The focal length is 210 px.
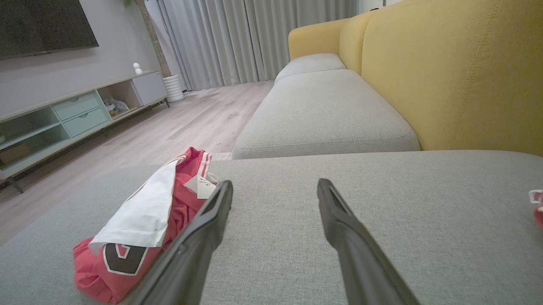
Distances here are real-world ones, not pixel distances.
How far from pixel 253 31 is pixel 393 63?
123.32 inches

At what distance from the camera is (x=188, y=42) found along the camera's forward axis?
137.56 inches

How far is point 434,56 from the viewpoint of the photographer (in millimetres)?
523

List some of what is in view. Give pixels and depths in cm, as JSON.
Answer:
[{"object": "low cabinet", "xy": [76, 114], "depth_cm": 179.5}, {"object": "yellow backrest", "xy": [466, 84], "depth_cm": 43.6}]

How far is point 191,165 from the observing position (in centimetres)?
32.2

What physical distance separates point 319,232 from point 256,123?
0.564m

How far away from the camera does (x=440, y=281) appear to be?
0.202m

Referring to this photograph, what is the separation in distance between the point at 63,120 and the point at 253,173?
2174 millimetres

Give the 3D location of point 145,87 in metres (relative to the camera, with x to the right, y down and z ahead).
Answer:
(-1.555, -1.017, 2.552)

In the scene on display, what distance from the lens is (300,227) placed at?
28.4 centimetres

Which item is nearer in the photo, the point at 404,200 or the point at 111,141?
the point at 404,200

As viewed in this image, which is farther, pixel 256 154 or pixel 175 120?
pixel 175 120

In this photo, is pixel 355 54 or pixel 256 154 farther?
pixel 355 54

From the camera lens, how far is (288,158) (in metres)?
0.492

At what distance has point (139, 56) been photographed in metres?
2.872

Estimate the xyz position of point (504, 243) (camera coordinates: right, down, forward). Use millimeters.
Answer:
(260, 83, 220)

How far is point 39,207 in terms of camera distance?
121.8 cm

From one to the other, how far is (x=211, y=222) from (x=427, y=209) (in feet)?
1.003
